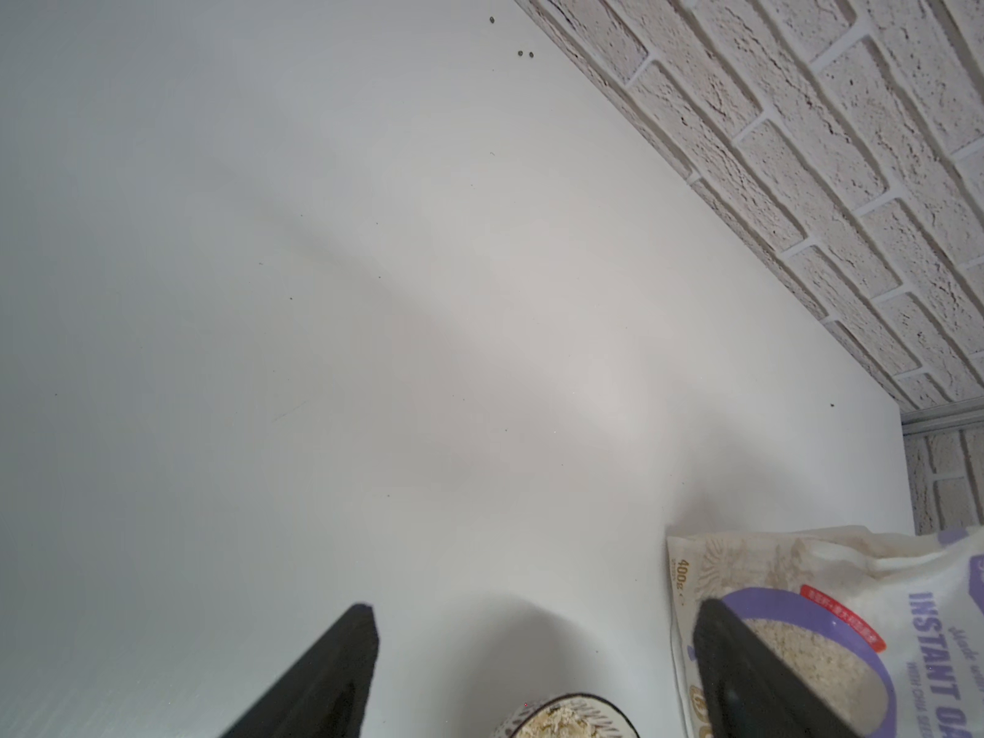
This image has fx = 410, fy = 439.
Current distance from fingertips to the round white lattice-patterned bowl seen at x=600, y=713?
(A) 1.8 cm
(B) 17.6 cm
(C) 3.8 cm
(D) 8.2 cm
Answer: B
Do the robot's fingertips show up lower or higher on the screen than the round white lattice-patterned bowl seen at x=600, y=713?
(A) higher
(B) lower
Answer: A
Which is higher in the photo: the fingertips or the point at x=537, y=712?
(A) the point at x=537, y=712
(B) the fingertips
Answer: B
